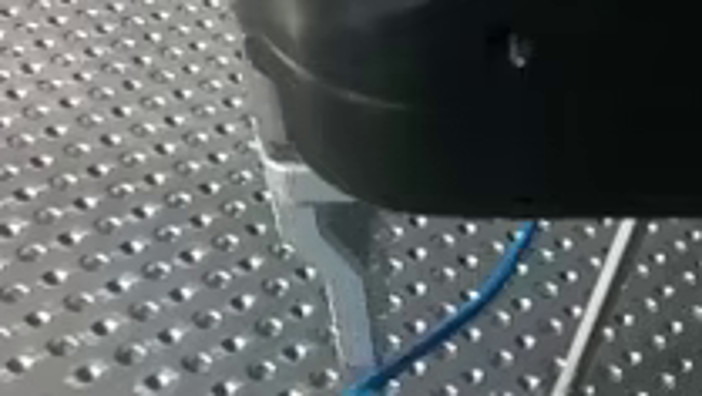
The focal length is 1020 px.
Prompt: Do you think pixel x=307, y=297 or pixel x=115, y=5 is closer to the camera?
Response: pixel x=307, y=297

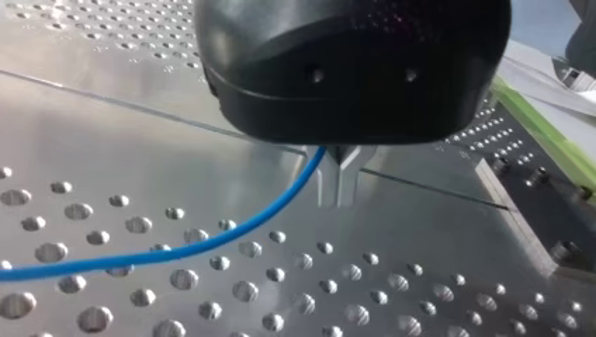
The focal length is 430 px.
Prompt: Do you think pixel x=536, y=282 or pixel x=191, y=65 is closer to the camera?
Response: pixel x=536, y=282

